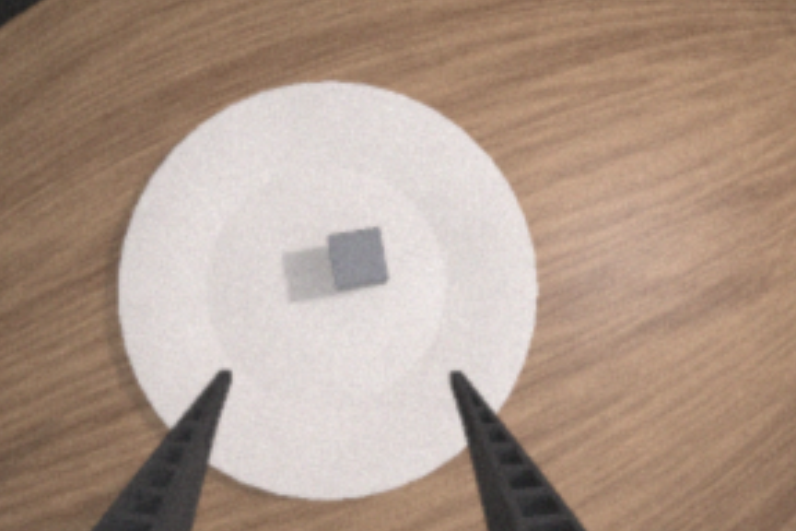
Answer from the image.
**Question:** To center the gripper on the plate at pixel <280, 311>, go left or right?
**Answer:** left

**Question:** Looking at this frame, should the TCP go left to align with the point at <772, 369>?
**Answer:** no

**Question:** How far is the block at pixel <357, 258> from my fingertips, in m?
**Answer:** 0.099 m

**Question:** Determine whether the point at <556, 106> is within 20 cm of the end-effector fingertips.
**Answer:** no

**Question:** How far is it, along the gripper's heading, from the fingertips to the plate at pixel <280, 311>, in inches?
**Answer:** 4.3 in

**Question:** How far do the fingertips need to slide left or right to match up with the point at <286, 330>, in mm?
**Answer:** left 31 mm

